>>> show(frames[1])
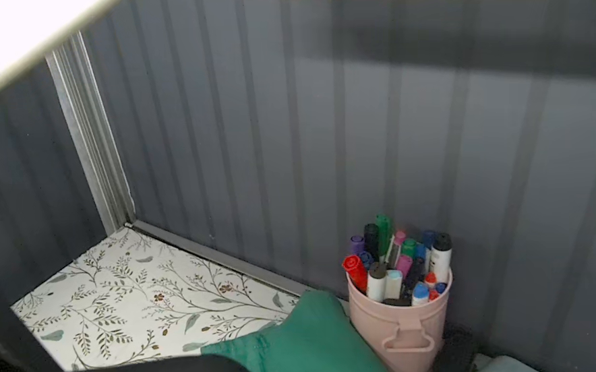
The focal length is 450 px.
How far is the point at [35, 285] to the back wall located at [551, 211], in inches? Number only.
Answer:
27.6
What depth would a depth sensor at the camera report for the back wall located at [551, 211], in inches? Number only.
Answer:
16.2
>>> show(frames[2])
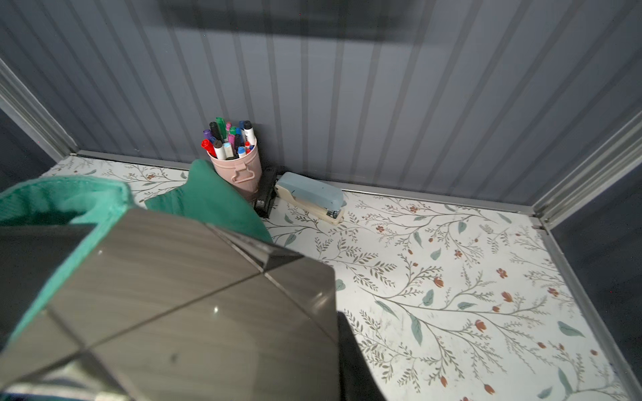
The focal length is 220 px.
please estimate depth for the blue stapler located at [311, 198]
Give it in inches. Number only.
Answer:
17.5
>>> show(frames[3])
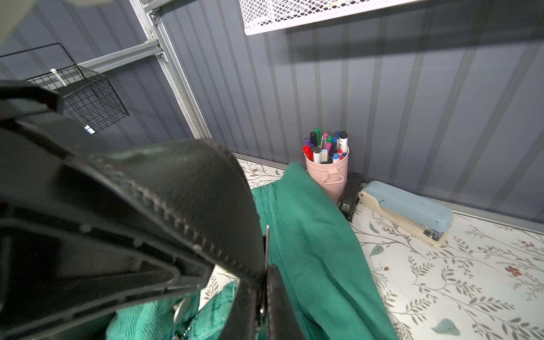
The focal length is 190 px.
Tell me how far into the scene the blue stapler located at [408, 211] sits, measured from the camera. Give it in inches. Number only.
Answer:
13.6
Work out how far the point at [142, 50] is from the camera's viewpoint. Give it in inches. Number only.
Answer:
21.9
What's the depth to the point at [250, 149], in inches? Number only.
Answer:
27.4
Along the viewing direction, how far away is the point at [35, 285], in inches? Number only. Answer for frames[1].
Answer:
26.6
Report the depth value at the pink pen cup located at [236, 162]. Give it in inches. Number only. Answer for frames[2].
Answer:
16.1
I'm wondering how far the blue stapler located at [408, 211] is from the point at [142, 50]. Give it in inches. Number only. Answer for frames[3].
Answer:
30.0
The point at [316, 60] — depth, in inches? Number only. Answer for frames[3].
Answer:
15.5
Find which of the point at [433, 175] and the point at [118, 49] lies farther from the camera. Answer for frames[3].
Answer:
point at [118, 49]
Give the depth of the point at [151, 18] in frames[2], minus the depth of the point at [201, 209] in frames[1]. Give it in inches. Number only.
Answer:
-12.1
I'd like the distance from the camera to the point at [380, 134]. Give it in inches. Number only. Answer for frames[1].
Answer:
18.4
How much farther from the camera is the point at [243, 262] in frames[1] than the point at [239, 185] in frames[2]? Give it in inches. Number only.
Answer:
8.0
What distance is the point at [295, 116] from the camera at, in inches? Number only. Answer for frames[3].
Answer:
19.8
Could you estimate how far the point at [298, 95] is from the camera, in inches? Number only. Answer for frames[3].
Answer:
18.2
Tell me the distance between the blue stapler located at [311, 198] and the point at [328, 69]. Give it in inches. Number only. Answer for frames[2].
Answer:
8.5
